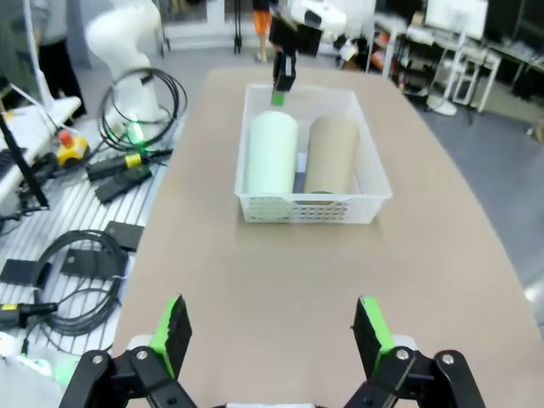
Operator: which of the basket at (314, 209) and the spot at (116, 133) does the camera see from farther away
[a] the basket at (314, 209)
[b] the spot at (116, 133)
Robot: b
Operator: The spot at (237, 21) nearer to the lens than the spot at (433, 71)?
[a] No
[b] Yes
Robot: a
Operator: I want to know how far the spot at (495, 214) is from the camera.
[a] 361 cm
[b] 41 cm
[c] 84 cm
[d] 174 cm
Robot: d
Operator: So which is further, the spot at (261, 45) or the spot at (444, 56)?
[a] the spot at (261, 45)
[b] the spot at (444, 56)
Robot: a
